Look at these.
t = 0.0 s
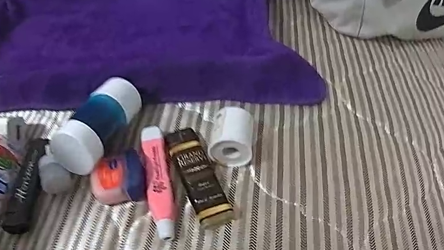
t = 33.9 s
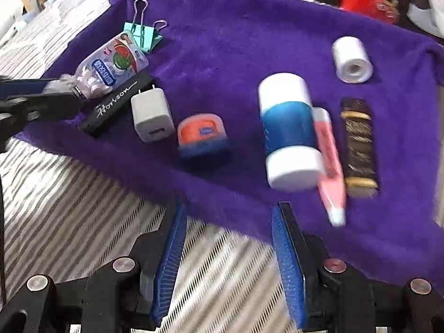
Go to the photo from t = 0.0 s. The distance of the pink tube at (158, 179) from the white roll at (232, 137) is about 6 cm.
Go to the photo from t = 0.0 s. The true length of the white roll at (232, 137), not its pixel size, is 4 cm.
